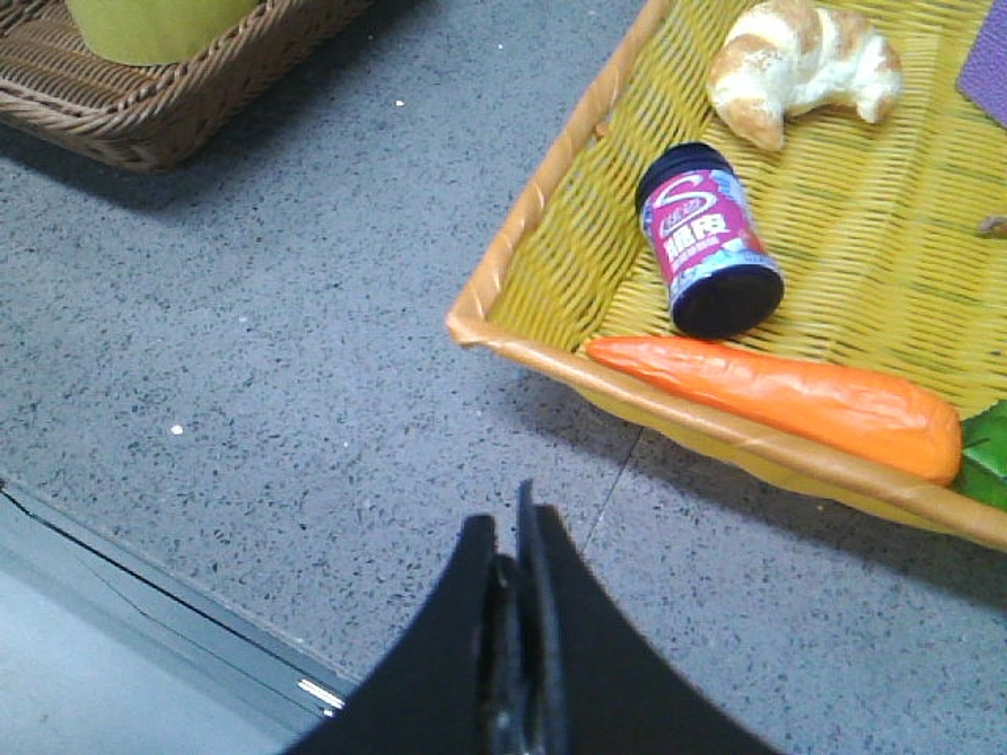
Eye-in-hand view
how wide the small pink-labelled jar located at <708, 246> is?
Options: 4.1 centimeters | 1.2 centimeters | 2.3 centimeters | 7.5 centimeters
4.1 centimeters
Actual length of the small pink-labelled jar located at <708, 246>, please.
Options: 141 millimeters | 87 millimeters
87 millimeters
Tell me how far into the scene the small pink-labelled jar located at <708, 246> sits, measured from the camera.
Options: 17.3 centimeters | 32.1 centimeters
32.1 centimeters
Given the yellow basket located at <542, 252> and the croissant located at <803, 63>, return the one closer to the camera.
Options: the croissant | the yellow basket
the yellow basket
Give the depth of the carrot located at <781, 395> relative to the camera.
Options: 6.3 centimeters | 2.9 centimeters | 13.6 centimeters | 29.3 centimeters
29.3 centimeters
